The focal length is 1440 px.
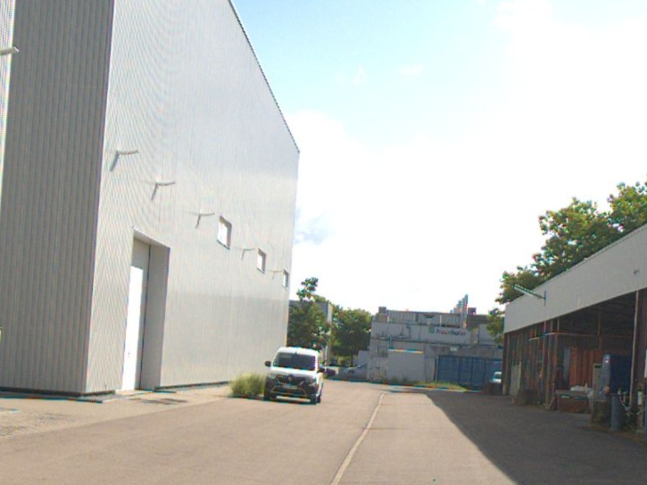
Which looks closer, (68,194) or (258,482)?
(258,482)

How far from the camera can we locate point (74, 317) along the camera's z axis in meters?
35.1

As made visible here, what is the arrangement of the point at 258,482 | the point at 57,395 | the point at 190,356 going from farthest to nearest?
1. the point at 190,356
2. the point at 57,395
3. the point at 258,482

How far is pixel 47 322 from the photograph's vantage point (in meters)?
35.2

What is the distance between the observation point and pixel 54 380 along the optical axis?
115 ft

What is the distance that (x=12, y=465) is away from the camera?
54.2 ft

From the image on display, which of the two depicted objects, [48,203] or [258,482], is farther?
[48,203]

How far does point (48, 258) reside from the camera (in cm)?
3527

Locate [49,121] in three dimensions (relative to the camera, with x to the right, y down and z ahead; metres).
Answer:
(-6.65, -2.79, 35.52)

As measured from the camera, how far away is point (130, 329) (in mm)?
43635

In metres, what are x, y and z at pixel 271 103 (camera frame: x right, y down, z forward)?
(-2.67, -6.80, 75.31)

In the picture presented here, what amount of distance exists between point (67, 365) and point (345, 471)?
15404 millimetres

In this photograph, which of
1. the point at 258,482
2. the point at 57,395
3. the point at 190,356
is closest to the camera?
the point at 258,482

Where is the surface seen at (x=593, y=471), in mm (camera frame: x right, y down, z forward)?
(4366, 3521, 23013)

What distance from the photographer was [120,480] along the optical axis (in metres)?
16.3

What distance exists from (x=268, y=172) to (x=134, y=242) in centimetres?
3661

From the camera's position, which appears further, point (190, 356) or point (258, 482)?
point (190, 356)

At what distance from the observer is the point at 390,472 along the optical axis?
20.9 metres

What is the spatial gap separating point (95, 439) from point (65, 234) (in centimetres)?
1403

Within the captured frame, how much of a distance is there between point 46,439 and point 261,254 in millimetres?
57038

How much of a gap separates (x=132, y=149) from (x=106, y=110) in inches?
139

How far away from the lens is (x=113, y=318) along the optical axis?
3767cm

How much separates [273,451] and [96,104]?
563 inches
